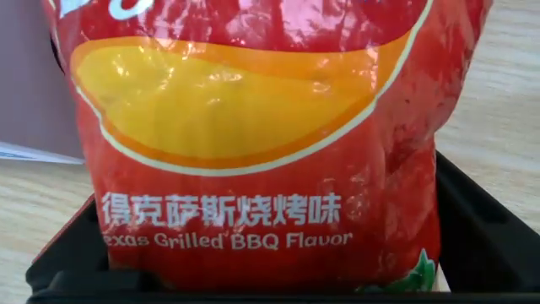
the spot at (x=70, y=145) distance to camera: 5.0 inches.
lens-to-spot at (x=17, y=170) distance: 5.8 inches.
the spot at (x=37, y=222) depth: 5.7 inches.
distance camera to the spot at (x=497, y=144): 5.5 inches.
